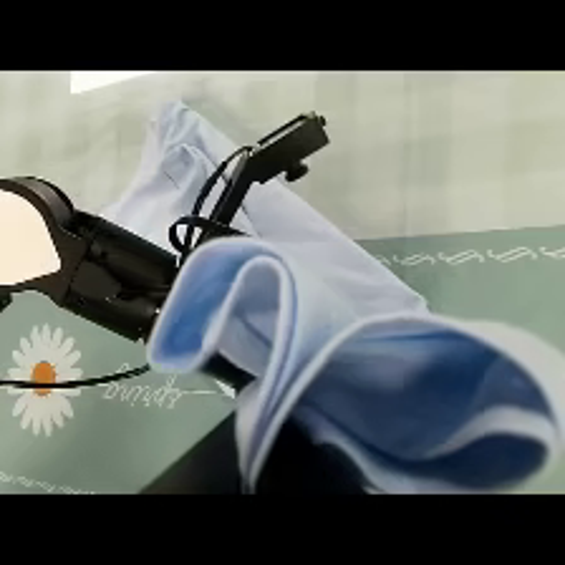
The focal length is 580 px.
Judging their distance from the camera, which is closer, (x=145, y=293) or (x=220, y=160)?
(x=145, y=293)

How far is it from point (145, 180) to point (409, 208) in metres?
0.282

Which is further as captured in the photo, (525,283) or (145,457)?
(145,457)

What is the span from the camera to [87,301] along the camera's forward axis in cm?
38.3

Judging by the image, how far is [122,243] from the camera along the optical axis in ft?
1.245

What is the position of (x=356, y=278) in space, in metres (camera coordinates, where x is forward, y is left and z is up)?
(0.461, -0.089, 0.028)

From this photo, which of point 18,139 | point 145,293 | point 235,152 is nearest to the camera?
point 145,293

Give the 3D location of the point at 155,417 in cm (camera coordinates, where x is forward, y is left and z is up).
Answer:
(56.1, 8.8, -10.1)

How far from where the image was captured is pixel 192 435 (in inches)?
21.12

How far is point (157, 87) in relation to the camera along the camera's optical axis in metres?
0.613

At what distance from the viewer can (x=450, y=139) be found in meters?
0.448

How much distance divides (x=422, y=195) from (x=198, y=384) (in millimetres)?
257

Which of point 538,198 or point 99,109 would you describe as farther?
point 99,109

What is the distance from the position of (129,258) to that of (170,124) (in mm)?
267

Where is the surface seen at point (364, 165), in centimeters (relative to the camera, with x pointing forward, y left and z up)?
(48.2, -9.9, 12.4)

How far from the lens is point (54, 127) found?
0.691m

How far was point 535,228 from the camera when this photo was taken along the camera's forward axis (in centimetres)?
41.0

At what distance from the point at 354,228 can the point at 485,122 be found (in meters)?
0.124

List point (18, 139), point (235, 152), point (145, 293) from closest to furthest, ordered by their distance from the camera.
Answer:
point (145, 293)
point (235, 152)
point (18, 139)

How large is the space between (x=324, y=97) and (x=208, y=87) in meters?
0.132

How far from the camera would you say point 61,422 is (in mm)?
625

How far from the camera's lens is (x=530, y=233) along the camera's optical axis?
0.411 m

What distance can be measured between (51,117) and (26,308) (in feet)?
0.763
